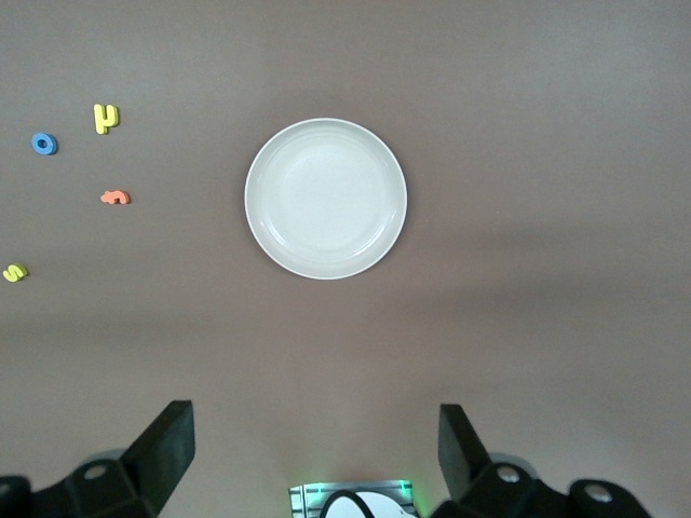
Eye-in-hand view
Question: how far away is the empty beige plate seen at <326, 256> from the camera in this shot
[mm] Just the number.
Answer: 548

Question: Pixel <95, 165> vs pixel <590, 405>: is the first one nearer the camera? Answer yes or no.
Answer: yes

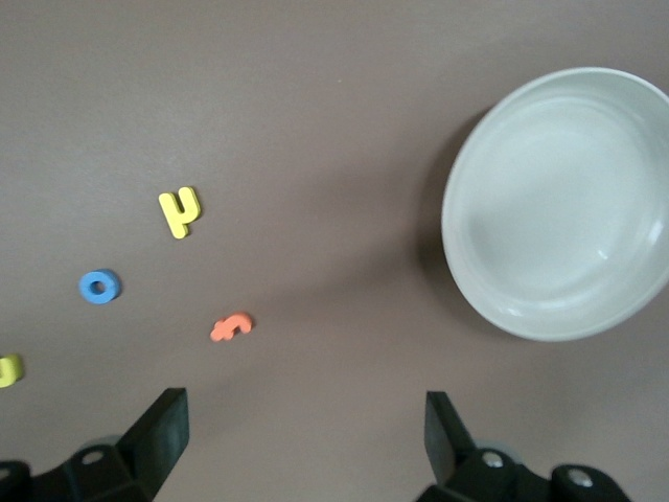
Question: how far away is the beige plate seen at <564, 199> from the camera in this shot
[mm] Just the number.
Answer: 312

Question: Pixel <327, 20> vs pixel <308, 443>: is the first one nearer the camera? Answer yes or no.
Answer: yes

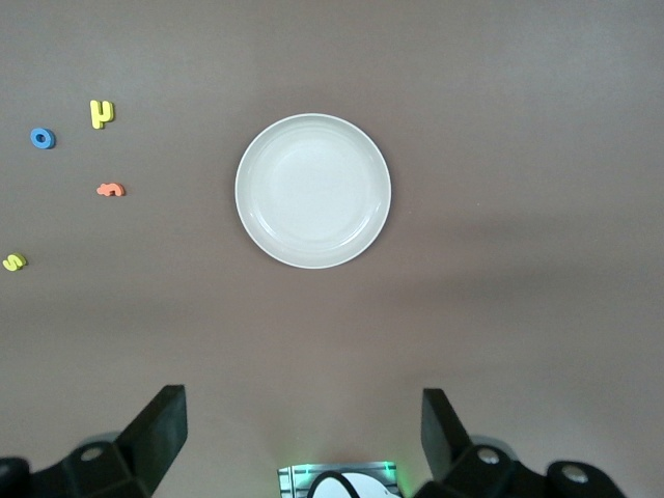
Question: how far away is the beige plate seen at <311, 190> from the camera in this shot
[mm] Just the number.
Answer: 529

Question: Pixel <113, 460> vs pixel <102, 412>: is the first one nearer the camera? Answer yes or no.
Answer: yes

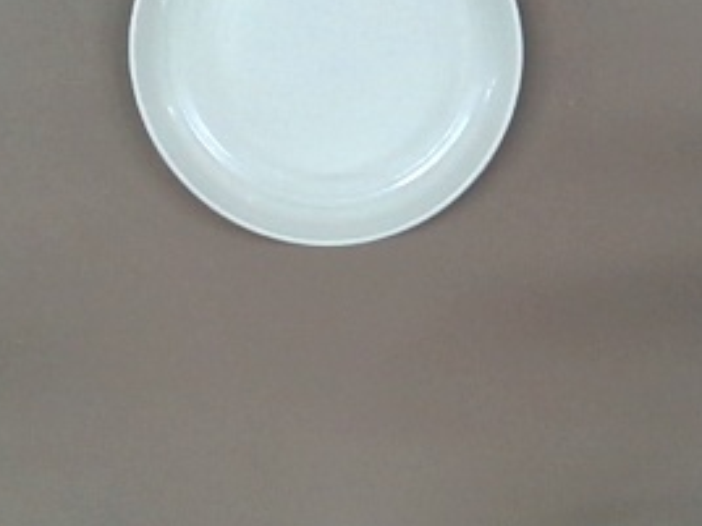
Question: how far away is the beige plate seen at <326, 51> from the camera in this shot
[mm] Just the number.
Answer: 525

